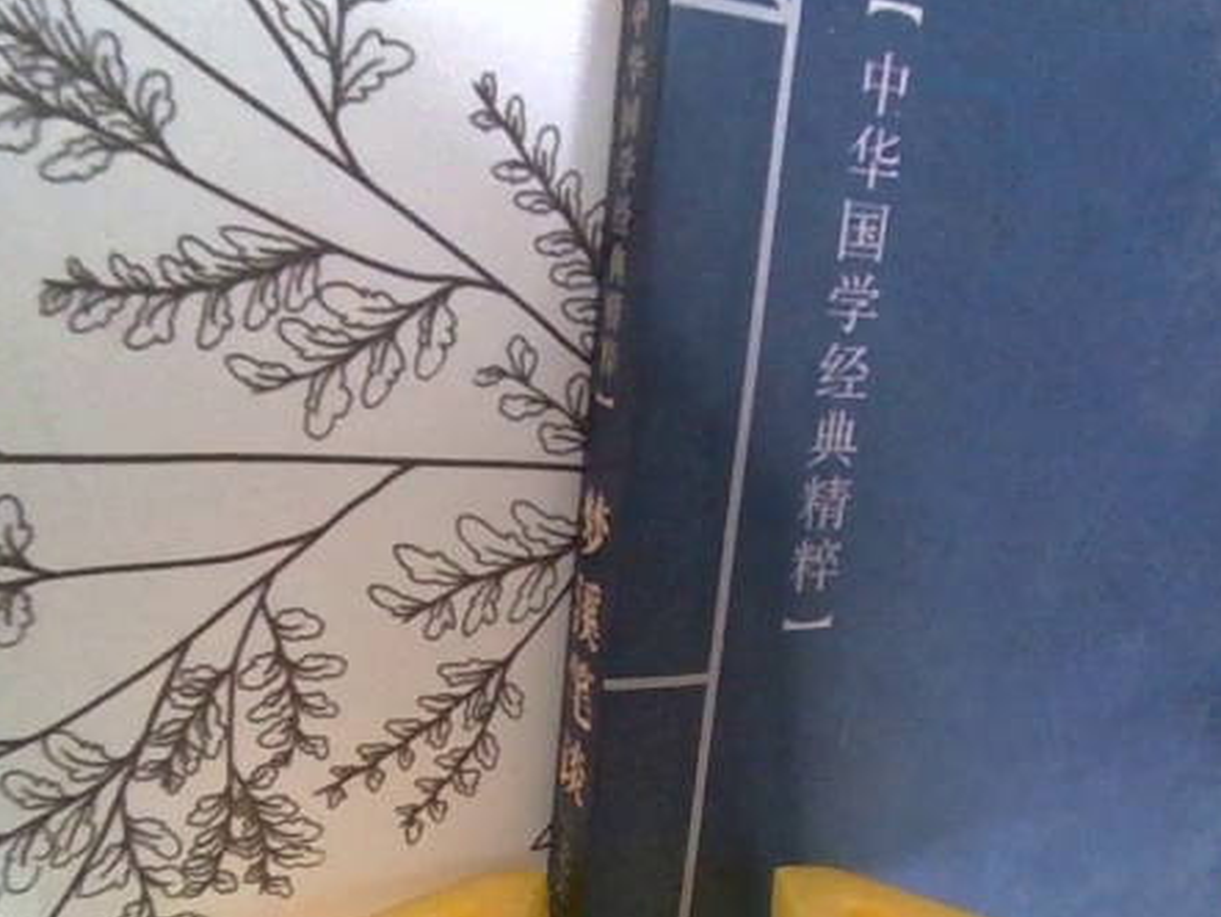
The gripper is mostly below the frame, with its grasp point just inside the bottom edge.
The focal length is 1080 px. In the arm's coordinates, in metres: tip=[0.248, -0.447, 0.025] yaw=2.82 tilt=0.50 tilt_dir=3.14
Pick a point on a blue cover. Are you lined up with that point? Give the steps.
Blue cover: at (1172, 56)
Spot straight below the gripper: (665, 914)
Gap right in the image: about 0.046 m
Gap up in the image: about 0.070 m
Image right, in the arm's axes = (cos(yaw), sin(yaw)) = (cos(2.82), sin(2.82)) = (-0.949, 0.316)
Image up, in the arm's axes = (-sin(yaw), cos(yaw)) = (-0.316, -0.949)
Move = gap right * image right + gap up * image up = 0.046 * (-0.949, 0.316) + 0.070 * (-0.316, -0.949) = (-0.066, -0.052) m
Goal = tip + move = (0.248, -0.447) + (-0.066, -0.052) = (0.182, -0.499) m
Distance to move = sqrt((-0.066)^2 + (-0.052)^2) = 0.084 m
Lined up (within 0.02 m)? 0.084 >= 0.02, so no
